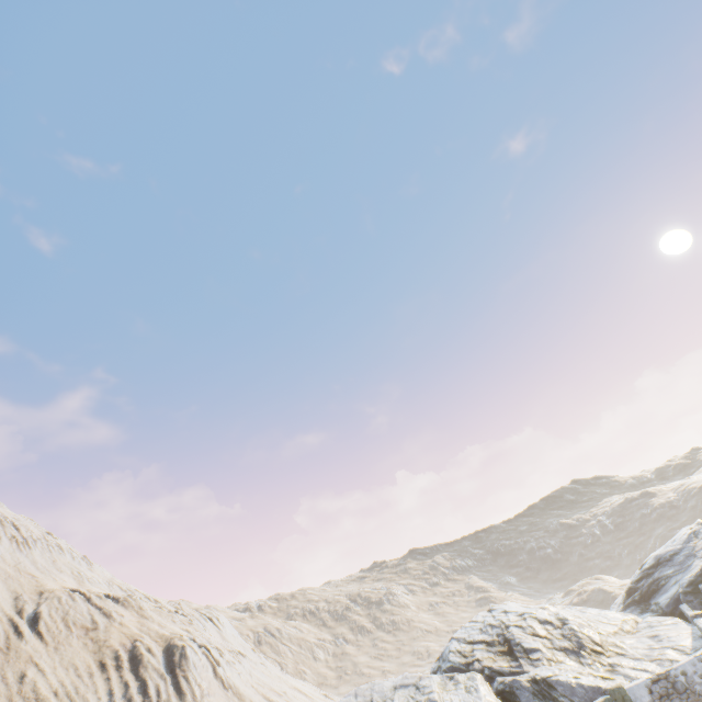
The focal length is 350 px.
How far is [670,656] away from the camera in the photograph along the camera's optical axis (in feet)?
63.5

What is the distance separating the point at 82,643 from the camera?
3484 cm

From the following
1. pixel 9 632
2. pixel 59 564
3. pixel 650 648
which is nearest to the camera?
pixel 650 648

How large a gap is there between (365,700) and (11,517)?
69545 millimetres

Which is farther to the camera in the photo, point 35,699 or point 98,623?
point 98,623

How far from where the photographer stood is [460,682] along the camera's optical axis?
18625mm

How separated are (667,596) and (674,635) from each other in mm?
8019

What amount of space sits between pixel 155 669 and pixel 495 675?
3101 centimetres

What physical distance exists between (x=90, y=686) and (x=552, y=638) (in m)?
37.2

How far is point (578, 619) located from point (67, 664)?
43598mm

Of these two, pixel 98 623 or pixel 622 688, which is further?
pixel 98 623

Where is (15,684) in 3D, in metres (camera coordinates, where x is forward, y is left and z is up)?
(28.22, 26.94, -26.85)

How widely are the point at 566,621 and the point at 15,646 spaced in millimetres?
46677

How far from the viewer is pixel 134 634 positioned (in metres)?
37.3

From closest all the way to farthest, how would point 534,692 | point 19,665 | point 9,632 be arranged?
point 534,692
point 19,665
point 9,632

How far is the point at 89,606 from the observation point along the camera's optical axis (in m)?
40.7

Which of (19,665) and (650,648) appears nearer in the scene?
(650,648)

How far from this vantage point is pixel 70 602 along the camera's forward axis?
39.8 meters

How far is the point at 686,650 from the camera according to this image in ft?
63.8

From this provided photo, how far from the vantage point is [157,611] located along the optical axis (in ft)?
145

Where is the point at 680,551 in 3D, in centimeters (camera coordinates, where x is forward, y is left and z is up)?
(3008, -2825, -1715)

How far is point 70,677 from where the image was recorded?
30328 millimetres

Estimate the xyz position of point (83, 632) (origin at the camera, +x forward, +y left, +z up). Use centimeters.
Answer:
(3638, 2768, -2916)
